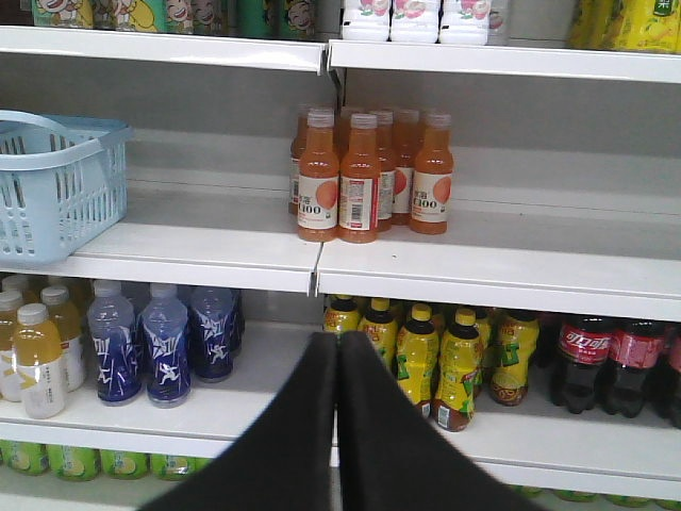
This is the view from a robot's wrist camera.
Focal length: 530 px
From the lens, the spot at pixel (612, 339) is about 89.0 cm away.
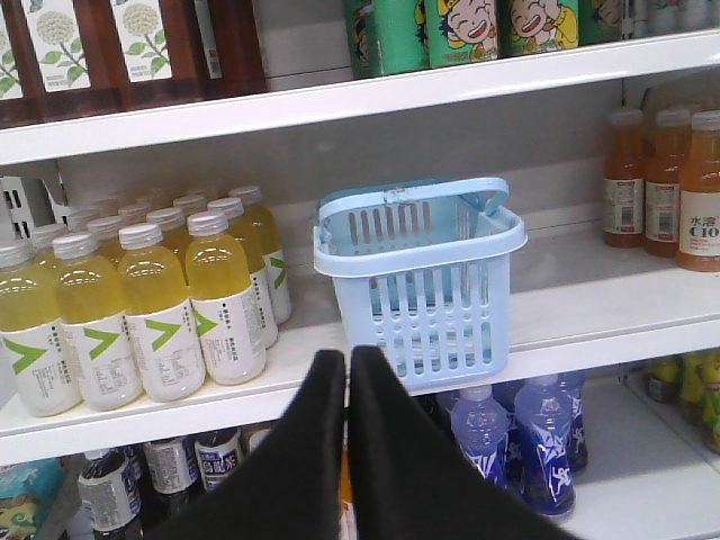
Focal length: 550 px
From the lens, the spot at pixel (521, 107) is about 87.1 cm away.
